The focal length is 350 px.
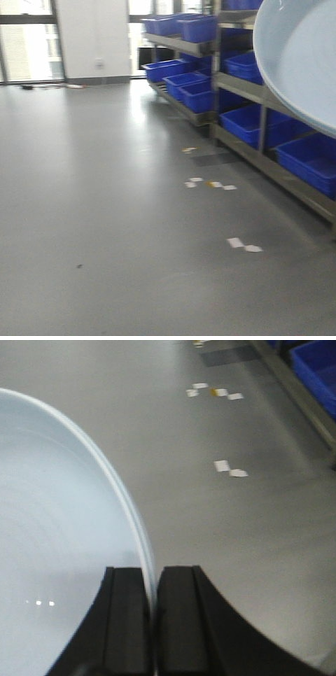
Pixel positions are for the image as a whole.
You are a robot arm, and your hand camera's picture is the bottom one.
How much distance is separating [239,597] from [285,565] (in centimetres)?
21.5

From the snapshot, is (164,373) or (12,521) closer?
(12,521)

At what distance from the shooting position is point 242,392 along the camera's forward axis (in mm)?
1873

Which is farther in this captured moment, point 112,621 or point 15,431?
point 15,431

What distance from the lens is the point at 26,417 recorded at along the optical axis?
0.16 metres

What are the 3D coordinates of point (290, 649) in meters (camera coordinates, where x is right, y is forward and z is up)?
(0.360, 1.059, -0.417)

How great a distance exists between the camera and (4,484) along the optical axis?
18.6 centimetres

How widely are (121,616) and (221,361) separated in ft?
7.23

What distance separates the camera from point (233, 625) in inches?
3.32

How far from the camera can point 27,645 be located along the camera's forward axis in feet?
0.58

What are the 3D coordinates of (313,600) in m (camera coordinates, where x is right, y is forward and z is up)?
(0.470, 1.167, -0.301)

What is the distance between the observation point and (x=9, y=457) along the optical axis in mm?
186

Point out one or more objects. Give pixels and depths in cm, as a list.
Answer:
- pale bluish-white plate (19, 543): 18.3 cm

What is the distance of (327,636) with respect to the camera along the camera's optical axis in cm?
109.5

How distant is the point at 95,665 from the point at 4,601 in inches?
5.04

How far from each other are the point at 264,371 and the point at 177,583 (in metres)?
2.09

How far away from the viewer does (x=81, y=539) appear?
0.565 ft

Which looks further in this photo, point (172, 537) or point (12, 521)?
point (172, 537)
